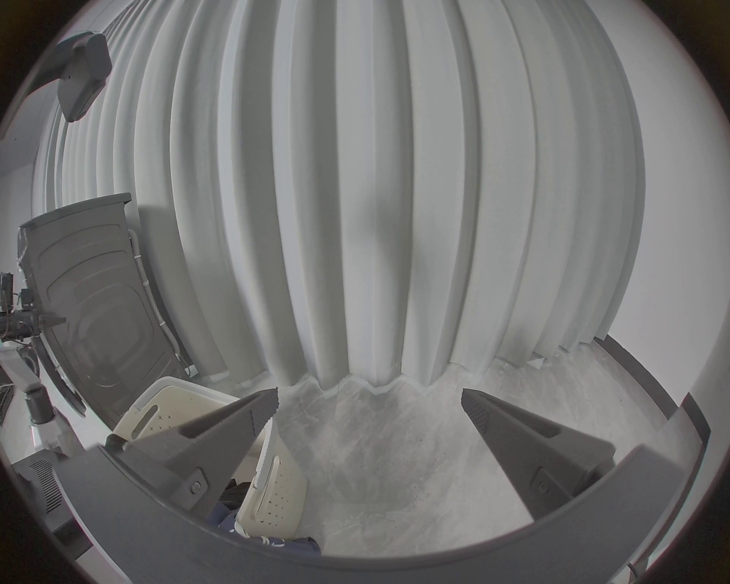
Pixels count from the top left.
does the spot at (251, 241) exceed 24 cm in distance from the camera Yes.
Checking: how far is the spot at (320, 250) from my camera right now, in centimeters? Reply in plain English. In camera coordinates, the spot at (320, 250) has a depth of 54.8 cm.
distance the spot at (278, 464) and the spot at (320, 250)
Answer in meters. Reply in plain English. The spot at (278, 464) and the spot at (320, 250) are 0.511 m apart.
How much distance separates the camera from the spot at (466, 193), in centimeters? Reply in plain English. The range from the camera to the spot at (466, 193) is 46.3 cm.
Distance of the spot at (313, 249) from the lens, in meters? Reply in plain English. The range from the camera to the spot at (313, 249) is 0.531 m.
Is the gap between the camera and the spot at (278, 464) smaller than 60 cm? Yes.
